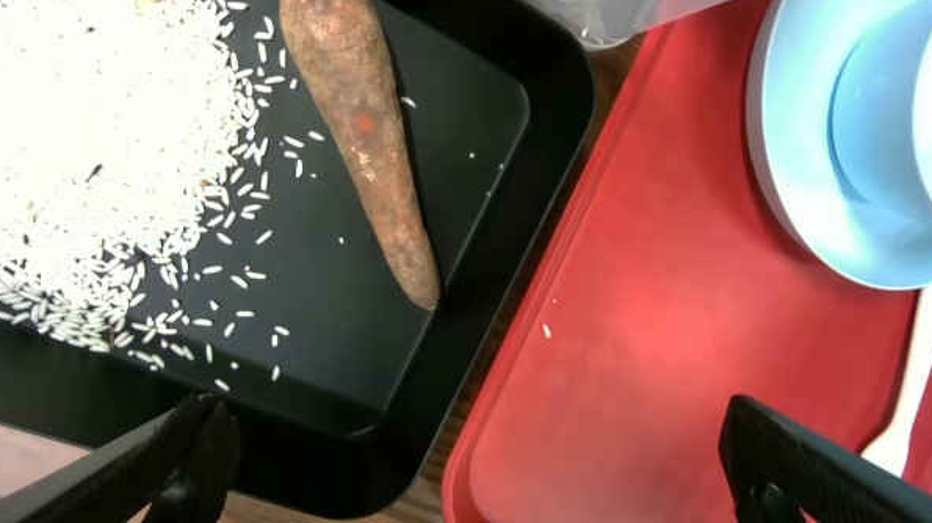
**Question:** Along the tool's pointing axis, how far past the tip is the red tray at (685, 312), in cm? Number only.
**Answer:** 13.4

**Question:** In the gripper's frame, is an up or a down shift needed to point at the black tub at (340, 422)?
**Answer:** down

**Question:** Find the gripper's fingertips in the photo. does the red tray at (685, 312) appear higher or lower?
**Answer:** higher

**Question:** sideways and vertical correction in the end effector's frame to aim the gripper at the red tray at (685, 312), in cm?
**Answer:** 10.0 to the right, 6.5 down

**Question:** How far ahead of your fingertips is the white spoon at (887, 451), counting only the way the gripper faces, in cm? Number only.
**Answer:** 12.7

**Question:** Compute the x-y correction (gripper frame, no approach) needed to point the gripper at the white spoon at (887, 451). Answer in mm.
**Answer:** 225 to the right, 152 down

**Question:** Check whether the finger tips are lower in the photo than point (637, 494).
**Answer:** no

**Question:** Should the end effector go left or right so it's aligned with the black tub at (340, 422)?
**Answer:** left

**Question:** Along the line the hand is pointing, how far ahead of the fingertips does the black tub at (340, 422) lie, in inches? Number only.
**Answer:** 3.3

